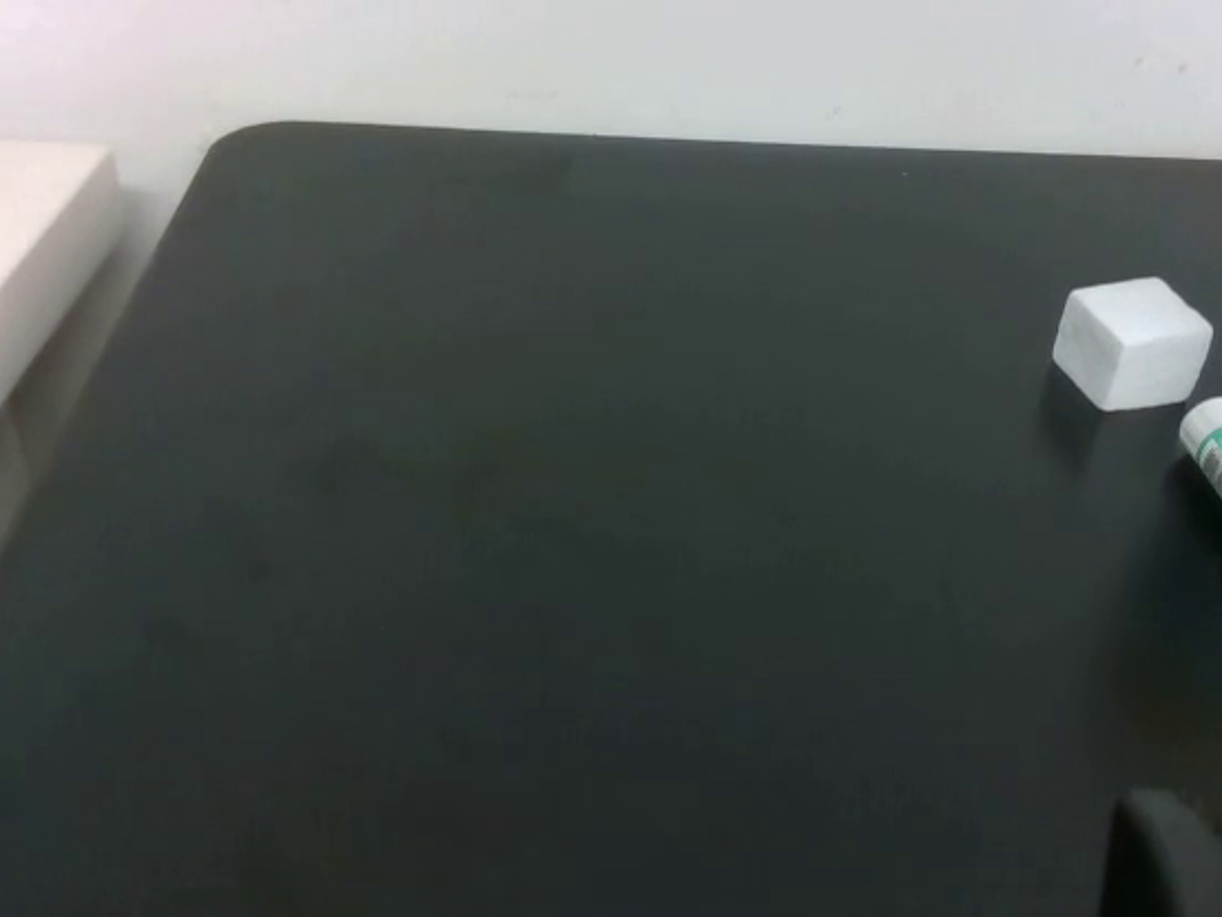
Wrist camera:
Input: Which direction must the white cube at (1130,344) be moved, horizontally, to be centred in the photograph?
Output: left
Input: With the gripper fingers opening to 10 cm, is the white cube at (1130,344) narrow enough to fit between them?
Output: yes
